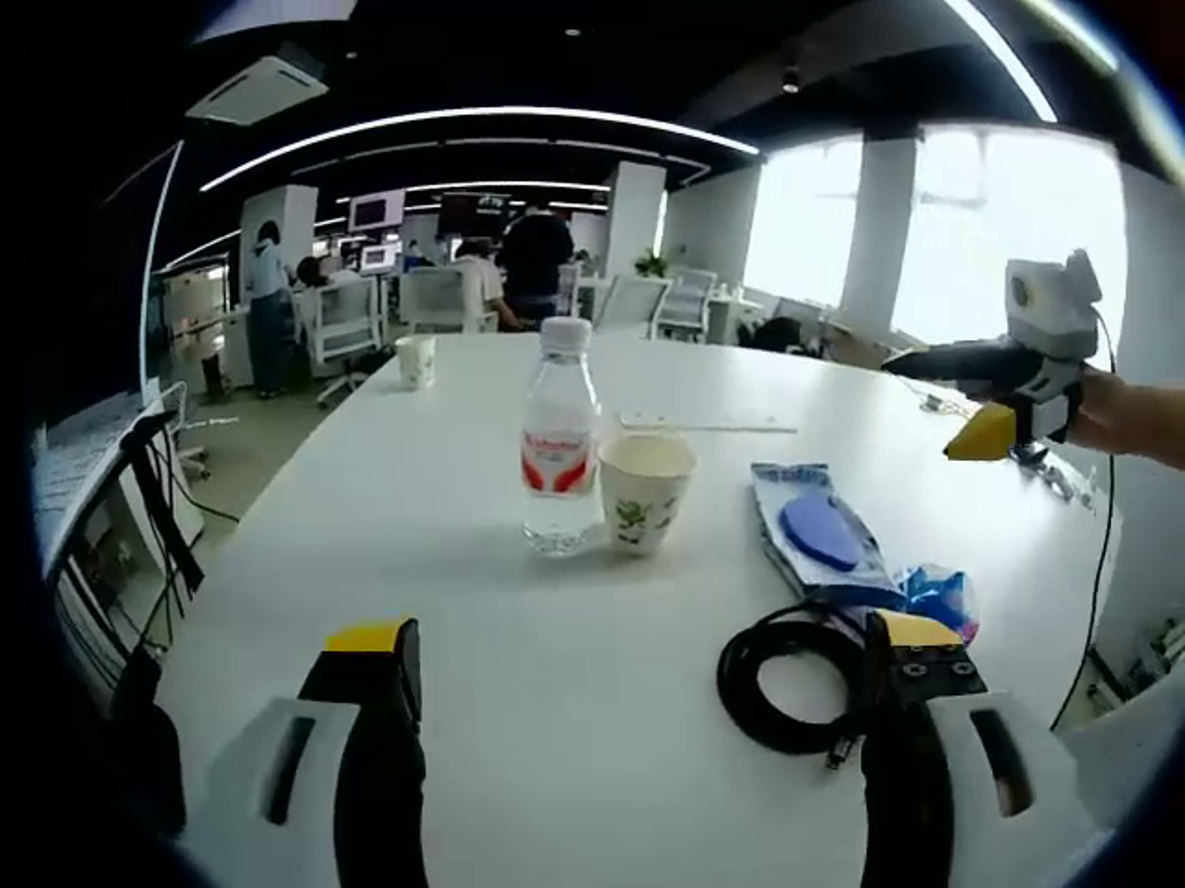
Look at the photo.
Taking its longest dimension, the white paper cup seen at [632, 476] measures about 0.1 m.
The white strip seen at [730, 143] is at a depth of 3.2 m.
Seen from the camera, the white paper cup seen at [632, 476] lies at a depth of 0.3 m.
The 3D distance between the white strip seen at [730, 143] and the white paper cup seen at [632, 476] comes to 4.7 m.
